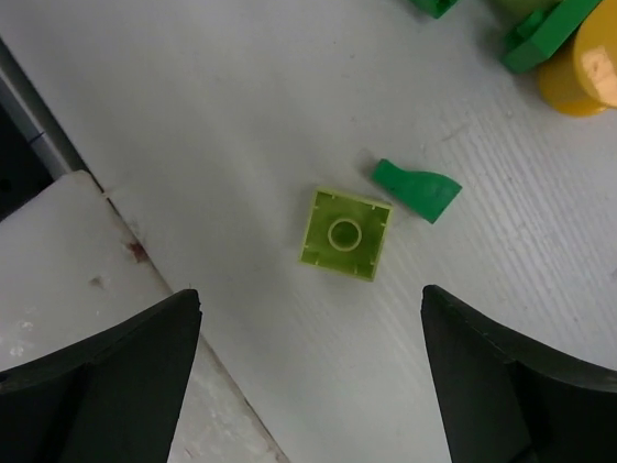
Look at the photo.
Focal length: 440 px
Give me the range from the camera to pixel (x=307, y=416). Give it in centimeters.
21.2 cm
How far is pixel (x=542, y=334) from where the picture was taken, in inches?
7.6 in
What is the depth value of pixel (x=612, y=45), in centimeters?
14.1 cm
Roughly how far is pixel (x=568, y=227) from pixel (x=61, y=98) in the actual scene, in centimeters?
23.0 cm
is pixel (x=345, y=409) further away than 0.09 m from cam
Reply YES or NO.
YES
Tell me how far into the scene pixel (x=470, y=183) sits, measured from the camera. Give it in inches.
7.3 in
